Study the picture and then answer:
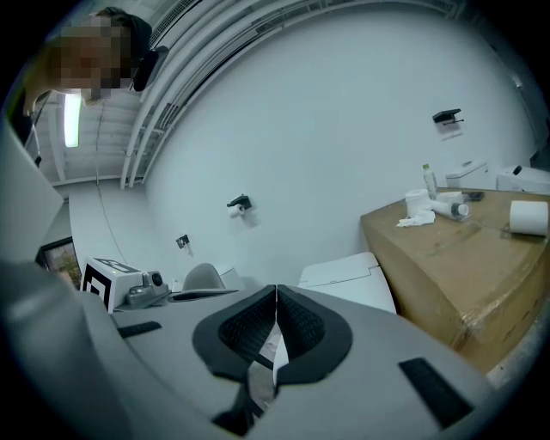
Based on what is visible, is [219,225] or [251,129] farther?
[219,225]

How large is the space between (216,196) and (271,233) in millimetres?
648

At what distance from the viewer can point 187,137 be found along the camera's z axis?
118.6cm

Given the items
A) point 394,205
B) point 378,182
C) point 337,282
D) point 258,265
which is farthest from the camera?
point 258,265

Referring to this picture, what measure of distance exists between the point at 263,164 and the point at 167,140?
5.693 ft

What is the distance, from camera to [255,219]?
104.9cm

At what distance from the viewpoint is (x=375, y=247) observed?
53.8 cm

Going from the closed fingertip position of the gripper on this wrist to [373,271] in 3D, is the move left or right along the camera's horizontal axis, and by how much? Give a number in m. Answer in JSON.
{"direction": "right", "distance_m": 0.420}

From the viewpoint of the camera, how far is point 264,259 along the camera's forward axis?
109.9 cm

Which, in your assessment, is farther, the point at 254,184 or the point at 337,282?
the point at 254,184

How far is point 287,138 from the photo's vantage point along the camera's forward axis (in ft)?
2.685

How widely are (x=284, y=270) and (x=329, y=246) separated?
42.4 cm

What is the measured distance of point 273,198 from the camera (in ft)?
3.120

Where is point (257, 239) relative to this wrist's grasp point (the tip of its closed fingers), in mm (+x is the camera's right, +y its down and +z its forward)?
(-154, 100, 975)

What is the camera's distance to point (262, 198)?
38.79 inches

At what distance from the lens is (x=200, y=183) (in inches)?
47.96

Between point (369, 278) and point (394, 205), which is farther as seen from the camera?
point (394, 205)

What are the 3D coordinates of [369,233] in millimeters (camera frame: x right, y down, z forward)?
(500, 65, 611)

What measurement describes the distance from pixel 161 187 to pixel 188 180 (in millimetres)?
870

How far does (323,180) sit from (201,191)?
1.180 m

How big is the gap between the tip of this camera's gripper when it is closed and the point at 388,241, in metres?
0.450

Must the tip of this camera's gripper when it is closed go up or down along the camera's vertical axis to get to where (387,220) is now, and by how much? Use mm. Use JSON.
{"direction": "up", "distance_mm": 57}

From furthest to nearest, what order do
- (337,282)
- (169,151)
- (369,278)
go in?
(169,151) → (337,282) → (369,278)

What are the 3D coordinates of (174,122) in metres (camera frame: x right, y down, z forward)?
(-1.304, -1.262, 1.145)

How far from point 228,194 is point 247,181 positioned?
0.232 m

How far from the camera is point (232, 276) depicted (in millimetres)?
1010

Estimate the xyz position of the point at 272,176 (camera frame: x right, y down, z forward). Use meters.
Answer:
(-0.026, -0.328, 0.918)
